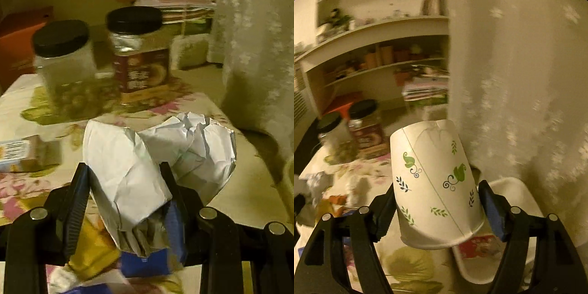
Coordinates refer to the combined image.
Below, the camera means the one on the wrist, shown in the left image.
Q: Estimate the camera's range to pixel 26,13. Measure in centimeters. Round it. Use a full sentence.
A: The distance from the camera to pixel 26,13 is 86 centimeters.
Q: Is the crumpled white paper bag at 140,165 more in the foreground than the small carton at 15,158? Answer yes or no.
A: Yes
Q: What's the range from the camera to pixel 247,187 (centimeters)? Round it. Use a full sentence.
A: Seen from the camera, pixel 247,187 lies at a depth of 31 centimeters.
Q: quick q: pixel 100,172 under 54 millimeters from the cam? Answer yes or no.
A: No
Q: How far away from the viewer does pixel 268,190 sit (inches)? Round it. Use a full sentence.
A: Relative to the camera, pixel 268,190 sits at a depth of 12 inches.
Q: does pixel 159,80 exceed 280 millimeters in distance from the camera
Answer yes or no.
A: Yes
